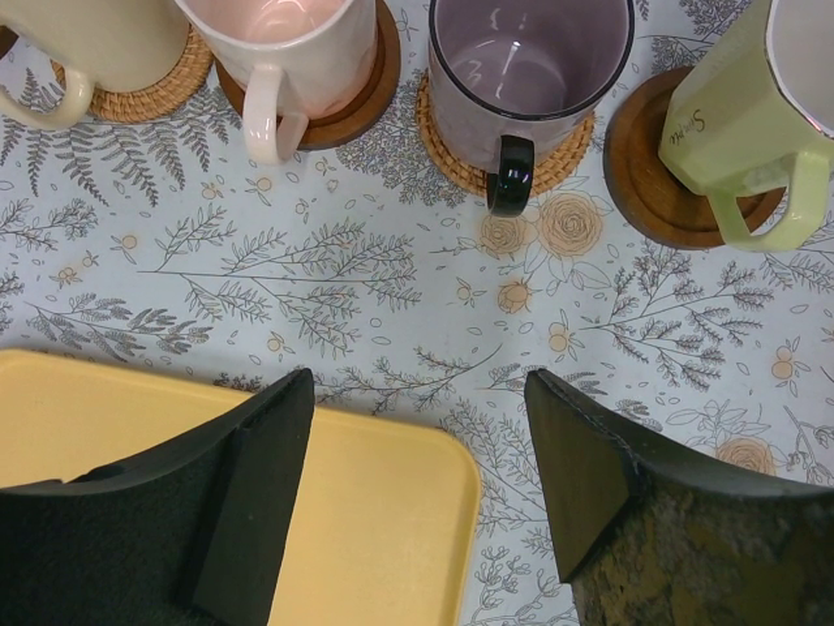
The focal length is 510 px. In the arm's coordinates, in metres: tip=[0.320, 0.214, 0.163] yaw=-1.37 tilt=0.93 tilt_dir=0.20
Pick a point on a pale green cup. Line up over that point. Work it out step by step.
Pale green cup: at (748, 131)
Going straight down, the gripper lands at: (421, 365)
Gap right in the picture ≈ 0.138 m
Gap up in the picture ≈ 0.102 m
Picture right, in the arm's axes = (cos(yaw), sin(yaw)) = (cos(-1.37), sin(-1.37)) = (0.199, -0.980)
Picture up, in the arm's axes = (-sin(yaw), cos(yaw)) = (0.980, 0.199)
Move = gap right × picture right + gap up × picture up = 0.138 × (0.199, -0.980) + 0.102 × (0.980, 0.199) = (0.127, -0.115) m
New position = tip + move = (0.320, 0.214) + (0.127, -0.115) = (0.447, 0.099) m
Length of the move = √(0.127² + (-0.115)²) = 0.171 m
Lined up before moving (within 0.02 m)? 0.171 ≥ 0.02, so no
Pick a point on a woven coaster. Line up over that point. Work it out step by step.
Woven coaster: at (143, 104)
Going straight down, the gripper lands at: (421, 365)
Gap right in the picture ≈ -0.166 m
Gap up in the picture ≈ 0.154 m
Picture right, in the arm's axes = (cos(yaw), sin(yaw)) = (cos(-1.37), sin(-1.37)) = (0.199, -0.980)
Picture up, in the arm's axes = (-sin(yaw), cos(yaw)) = (0.980, 0.199)
Move = gap right × picture right + gap up × picture up = -0.166 × (0.199, -0.980) + 0.154 × (0.980, 0.199) = (0.118, 0.193) m
New position = tip + move = (0.320, 0.214) + (0.118, 0.193) = (0.438, 0.407) m
Length of the move = √(0.118² + 0.193²) = 0.226 m
Lined up before moving (within 0.02 m)? 0.226 ≥ 0.02, so no
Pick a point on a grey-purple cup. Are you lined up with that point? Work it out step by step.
Grey-purple cup: at (519, 68)
Going straight down, the gripper lands at: (421, 365)
Gap right in the picture ≈ 0.057 m
Gap up in the picture ≈ 0.174 m
Picture right, in the arm's axes = (cos(yaw), sin(yaw)) = (cos(-1.37), sin(-1.37)) = (0.199, -0.980)
Picture up, in the arm's axes = (-sin(yaw), cos(yaw)) = (0.980, 0.199)
Move = gap right × picture right + gap up × picture up = 0.057 × (0.199, -0.980) + 0.174 × (0.980, 0.199) = (0.182, -0.021) m
New position = tip + move = (0.320, 0.214) + (0.182, -0.021) = (0.502, 0.193) m
Length of the move = √(0.182² + (-0.021)²) = 0.183 m
Lined up (within 0.02 m)? 0.183 ≥ 0.02, so no
